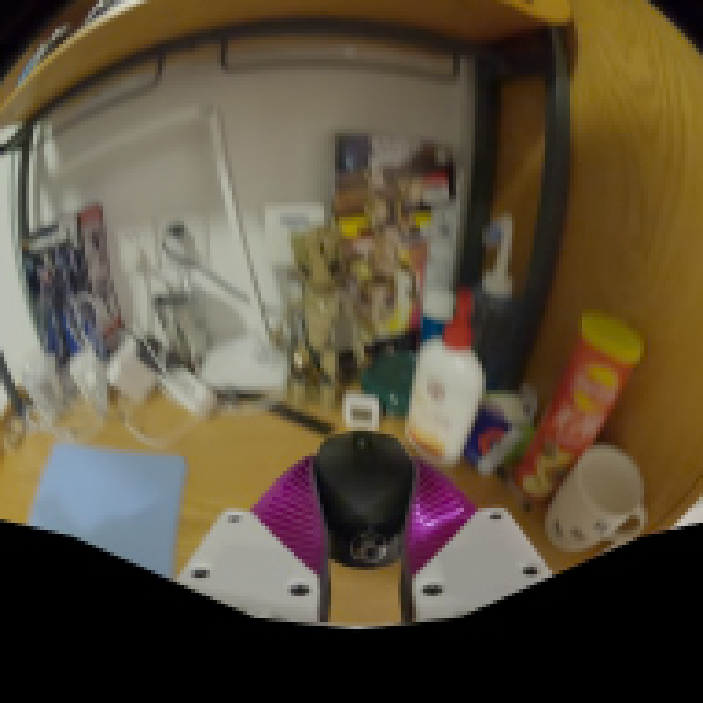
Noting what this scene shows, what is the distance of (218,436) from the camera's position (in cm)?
39.1

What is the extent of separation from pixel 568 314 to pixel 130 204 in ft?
2.234

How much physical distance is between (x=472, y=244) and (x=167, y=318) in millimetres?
504

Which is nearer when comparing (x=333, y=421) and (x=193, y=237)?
(x=333, y=421)

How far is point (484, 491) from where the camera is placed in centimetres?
32.4

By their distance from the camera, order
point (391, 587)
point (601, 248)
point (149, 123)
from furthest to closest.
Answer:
point (149, 123)
point (601, 248)
point (391, 587)

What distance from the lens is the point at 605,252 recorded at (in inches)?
10.12

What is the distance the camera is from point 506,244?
356 millimetres

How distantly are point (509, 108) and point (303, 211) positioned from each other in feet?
1.210

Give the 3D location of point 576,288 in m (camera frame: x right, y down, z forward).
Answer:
(0.271, -0.073, 0.314)

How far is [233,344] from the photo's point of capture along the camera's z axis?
542 millimetres

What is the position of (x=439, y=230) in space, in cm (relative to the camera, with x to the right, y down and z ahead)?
(13.2, -18.1, 44.6)

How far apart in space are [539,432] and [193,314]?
0.487 meters

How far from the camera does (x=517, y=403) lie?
0.417 m

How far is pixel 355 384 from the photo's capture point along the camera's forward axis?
0.481 meters

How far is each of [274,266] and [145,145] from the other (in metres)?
0.324

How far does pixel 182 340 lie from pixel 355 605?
1.381 feet

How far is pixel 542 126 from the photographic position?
0.291 meters

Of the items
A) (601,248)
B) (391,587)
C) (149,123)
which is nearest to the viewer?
(391,587)

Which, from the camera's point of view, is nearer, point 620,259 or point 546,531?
point 620,259

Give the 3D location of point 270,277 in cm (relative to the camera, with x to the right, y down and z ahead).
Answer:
(-13.6, -12.2, 51.8)

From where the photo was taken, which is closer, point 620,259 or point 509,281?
point 620,259

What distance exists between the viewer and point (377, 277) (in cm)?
47.6
